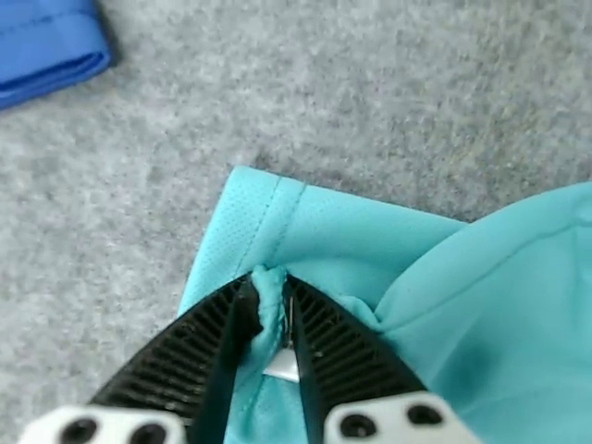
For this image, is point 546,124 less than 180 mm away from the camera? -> Yes.
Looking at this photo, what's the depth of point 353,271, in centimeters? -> 12.2 cm.
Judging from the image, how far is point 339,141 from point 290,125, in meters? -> 0.014 m.
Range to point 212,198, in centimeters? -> 12.1 cm.
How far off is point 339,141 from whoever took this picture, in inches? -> 4.7 in.
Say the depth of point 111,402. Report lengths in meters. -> 0.080 m.
